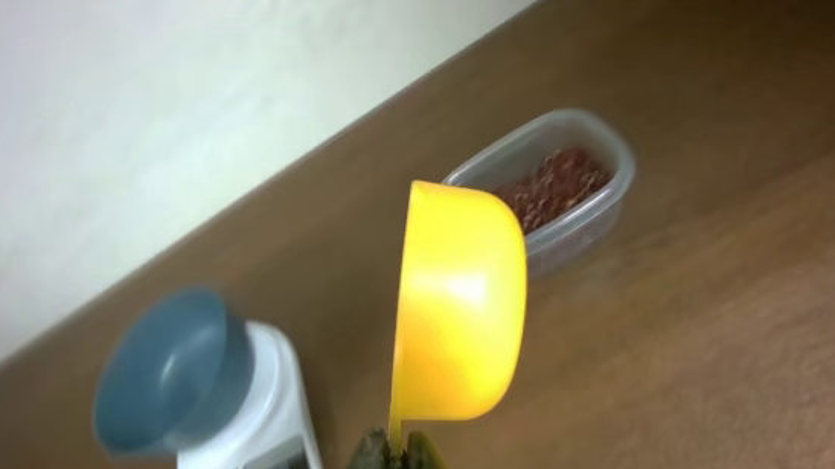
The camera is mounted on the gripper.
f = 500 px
In the comparison between the yellow scoop and the blue bowl, the closer to the camera is the yellow scoop.
The blue bowl measures 16.4 centimetres across.
Going straight from the blue bowl at column 174, row 382 to the yellow scoop at column 462, row 271 covers 51.4 centimetres.
